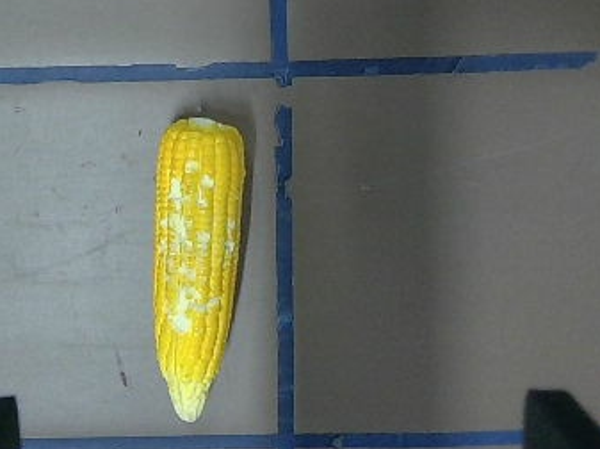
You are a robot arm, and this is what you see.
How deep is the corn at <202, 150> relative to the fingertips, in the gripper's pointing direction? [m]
Around 0.290 m to go.

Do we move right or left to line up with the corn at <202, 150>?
Left, judging by the image.

